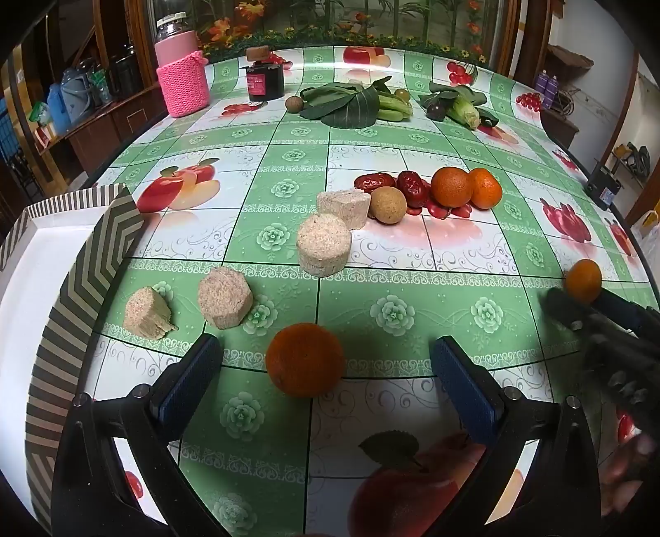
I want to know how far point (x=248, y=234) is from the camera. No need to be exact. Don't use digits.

sixteen centimetres

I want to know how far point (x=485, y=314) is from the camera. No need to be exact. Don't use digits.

twelve centimetres

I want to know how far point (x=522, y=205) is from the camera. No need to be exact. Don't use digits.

eighteen centimetres

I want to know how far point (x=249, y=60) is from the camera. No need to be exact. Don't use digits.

twenty-seven centimetres

